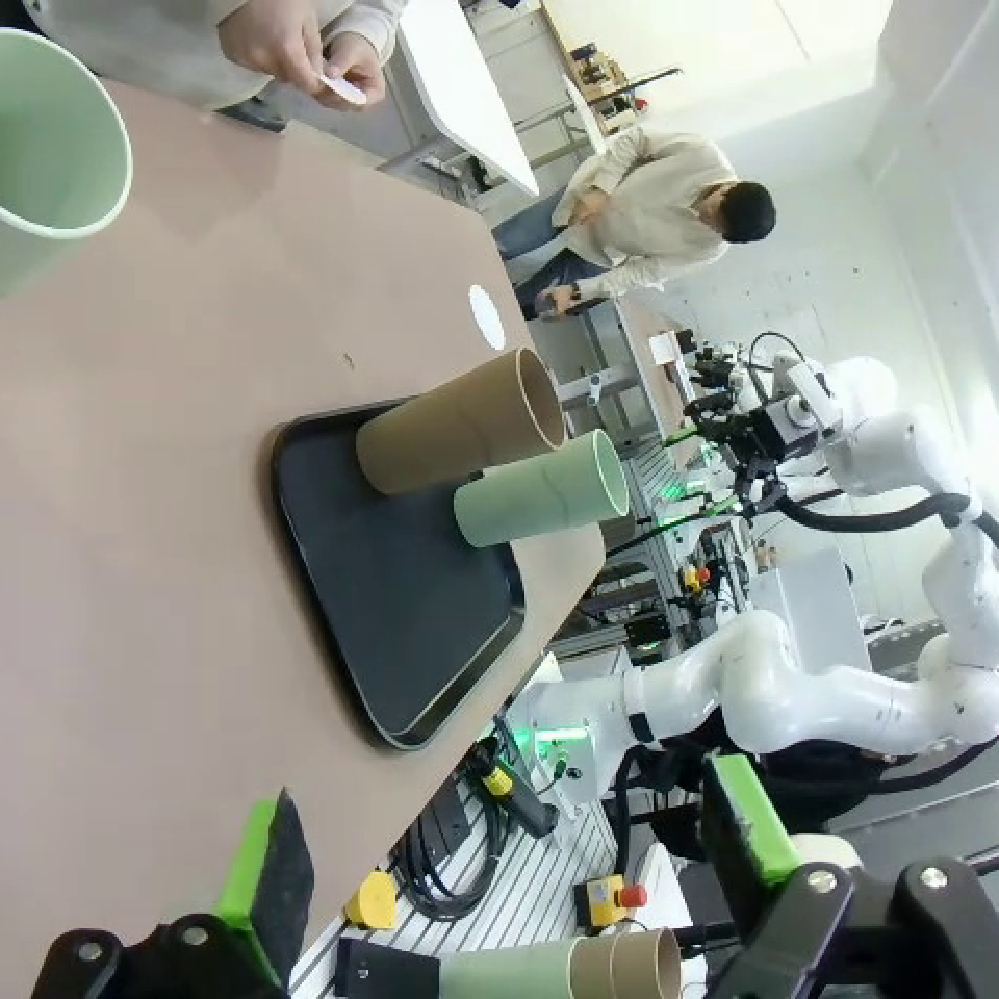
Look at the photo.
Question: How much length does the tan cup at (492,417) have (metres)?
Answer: 0.169 m

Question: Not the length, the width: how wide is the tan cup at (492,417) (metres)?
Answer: 0.069 m

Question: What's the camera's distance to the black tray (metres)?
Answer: 0.639 m

